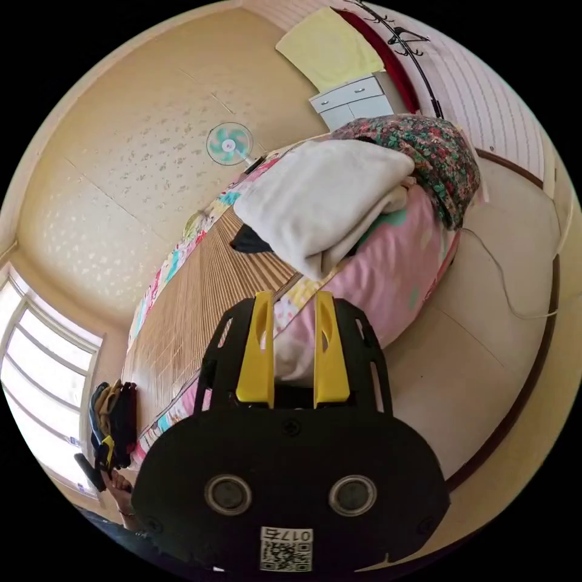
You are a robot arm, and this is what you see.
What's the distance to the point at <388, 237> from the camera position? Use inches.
About 8.6 in.
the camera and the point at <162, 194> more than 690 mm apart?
Yep.
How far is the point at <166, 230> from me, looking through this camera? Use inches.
About 56.9 in.
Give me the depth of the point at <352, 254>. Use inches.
About 9.6 in.
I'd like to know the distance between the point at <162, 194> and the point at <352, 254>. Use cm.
About 195.8 cm.
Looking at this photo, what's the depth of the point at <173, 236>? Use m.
About 1.517 m.
